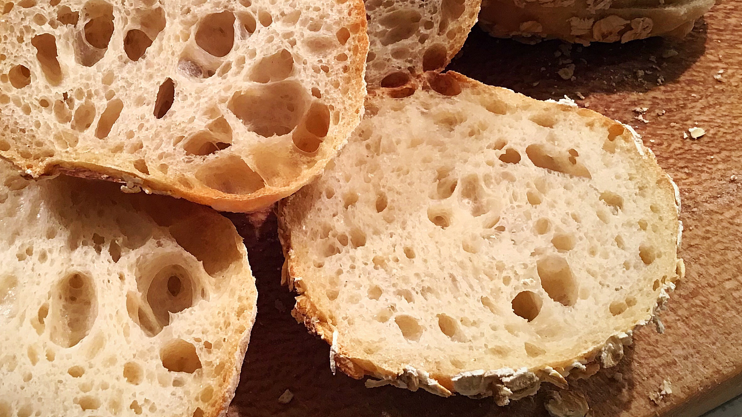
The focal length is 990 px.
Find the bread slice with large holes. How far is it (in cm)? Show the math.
Location: (480, 241)
Edges: (287, 257), (679, 226)
Size in the image = sqrt((679 - 287)^2 + (257 - 226)^2) = 393 px
Real size ≈ 9.3 cm
Distance from the camera = focal length * real size / size in the image = 990 * 9.3 / 393 = 23.4 cm
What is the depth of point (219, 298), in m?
0.219
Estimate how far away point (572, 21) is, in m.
0.287
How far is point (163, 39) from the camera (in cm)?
22.5
